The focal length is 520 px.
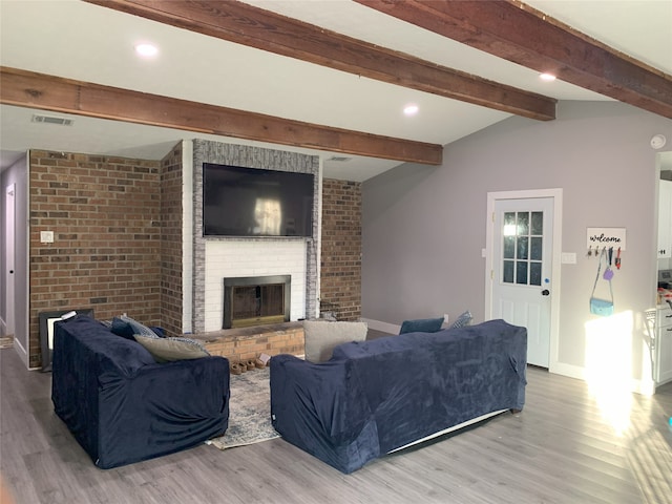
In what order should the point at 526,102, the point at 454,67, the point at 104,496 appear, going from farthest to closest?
the point at 526,102
the point at 454,67
the point at 104,496

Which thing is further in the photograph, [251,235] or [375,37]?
[251,235]

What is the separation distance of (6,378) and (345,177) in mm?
4941

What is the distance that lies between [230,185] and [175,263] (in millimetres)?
1056

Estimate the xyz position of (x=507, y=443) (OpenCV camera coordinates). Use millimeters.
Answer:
(1233, 1377, 3703)

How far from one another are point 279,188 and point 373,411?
3437mm

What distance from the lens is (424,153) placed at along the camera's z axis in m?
6.68

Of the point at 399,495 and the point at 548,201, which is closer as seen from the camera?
the point at 399,495

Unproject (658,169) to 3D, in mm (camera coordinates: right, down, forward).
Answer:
(3068, -783, 4898)

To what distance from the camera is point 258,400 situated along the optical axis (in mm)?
4531

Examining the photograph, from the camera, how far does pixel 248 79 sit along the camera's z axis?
4.29 m

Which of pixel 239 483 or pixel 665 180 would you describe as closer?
pixel 239 483

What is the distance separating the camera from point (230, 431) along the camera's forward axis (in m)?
3.83

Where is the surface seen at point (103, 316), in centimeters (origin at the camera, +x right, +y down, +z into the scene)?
(-265, 74, 588)

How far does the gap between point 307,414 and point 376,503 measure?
2.57ft

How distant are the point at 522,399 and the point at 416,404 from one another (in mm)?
1326

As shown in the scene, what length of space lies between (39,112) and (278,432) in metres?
3.34

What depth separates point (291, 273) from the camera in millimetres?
6387

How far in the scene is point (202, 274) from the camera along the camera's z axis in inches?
221

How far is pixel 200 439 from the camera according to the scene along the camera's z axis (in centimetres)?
358

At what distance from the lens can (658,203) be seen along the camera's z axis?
496 centimetres

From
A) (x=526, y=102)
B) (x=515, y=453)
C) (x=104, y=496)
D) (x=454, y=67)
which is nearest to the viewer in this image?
(x=104, y=496)

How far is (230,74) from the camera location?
4152mm
